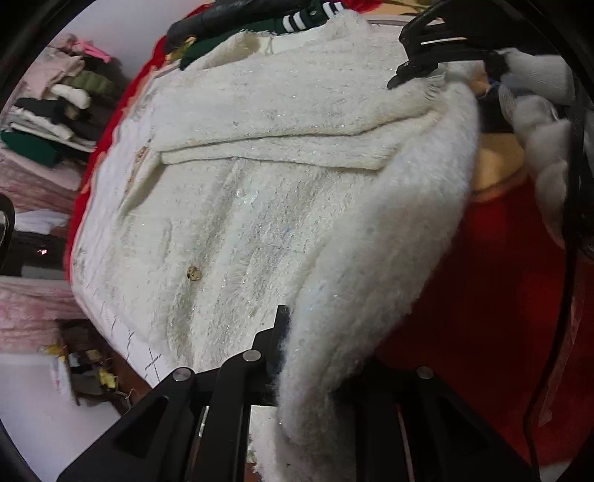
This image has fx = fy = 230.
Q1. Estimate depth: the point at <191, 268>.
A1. 22.5 centimeters

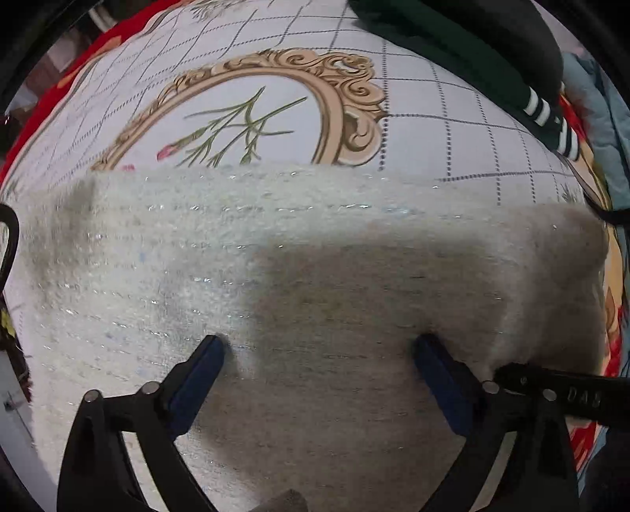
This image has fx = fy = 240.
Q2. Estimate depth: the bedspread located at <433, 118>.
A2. 12.5 centimeters

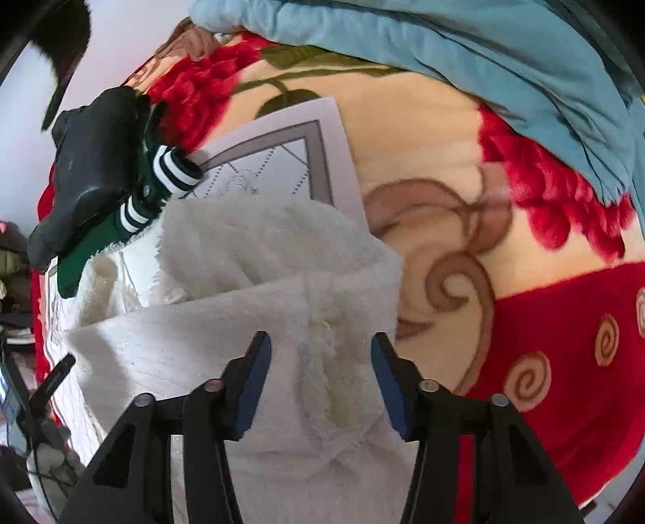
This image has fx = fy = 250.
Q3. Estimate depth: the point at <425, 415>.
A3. 6.6 centimeters

